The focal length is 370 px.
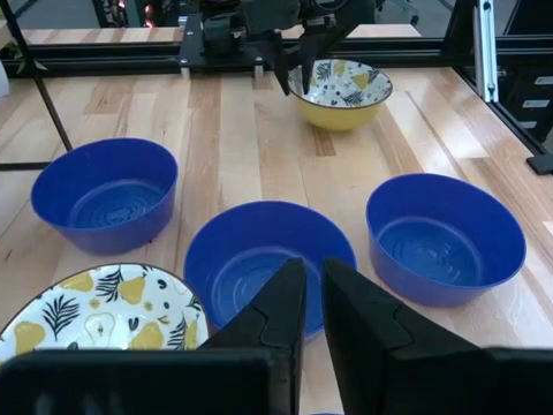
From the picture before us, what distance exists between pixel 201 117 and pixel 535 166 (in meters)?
0.41

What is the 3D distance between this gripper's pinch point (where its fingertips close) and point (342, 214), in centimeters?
26.9

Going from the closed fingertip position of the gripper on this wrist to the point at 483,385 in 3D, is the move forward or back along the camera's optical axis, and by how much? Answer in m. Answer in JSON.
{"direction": "back", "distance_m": 0.073}

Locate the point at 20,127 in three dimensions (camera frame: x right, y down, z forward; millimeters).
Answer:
(-328, -102, 478)

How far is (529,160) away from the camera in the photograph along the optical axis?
43.0 cm

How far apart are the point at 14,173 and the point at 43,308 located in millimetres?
247

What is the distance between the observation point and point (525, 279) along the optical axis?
318mm

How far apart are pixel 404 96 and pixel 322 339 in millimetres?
405

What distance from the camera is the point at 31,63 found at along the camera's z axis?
1.136ft

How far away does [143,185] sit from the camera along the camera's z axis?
394mm

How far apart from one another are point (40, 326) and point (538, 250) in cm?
40.9

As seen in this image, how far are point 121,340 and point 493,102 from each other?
1.847 ft

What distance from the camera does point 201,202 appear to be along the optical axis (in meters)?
0.38

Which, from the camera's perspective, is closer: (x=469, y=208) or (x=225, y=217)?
(x=225, y=217)

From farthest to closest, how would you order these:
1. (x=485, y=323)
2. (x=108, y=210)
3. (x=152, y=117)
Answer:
(x=152, y=117)
(x=108, y=210)
(x=485, y=323)

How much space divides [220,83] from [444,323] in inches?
17.67

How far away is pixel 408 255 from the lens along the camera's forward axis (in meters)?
0.34

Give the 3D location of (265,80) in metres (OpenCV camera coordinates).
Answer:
(-0.017, -0.196, 0.577)

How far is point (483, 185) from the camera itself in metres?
0.41

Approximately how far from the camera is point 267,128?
0.48 meters

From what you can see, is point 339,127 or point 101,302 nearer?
point 101,302

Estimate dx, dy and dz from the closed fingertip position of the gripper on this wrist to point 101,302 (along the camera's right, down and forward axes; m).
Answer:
(-0.133, 0.046, 0.150)

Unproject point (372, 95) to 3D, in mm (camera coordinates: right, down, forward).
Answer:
(124, -144, 479)

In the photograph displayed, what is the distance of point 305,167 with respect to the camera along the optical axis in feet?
1.39

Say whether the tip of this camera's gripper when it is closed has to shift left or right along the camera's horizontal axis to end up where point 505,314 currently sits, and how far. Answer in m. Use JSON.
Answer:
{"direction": "right", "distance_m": 0.172}

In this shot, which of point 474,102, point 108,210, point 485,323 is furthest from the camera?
point 474,102

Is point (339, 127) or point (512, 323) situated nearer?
point (512, 323)
